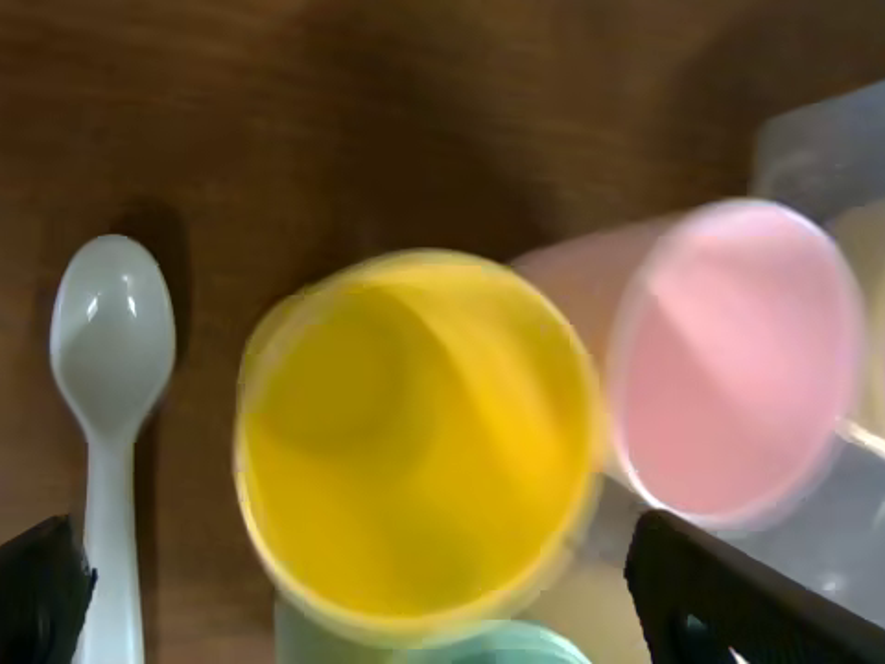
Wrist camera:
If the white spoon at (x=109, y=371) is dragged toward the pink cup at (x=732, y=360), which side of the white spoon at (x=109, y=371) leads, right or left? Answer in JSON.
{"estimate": "right"}

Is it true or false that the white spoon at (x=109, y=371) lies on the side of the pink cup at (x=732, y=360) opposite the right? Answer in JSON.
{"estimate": "true"}

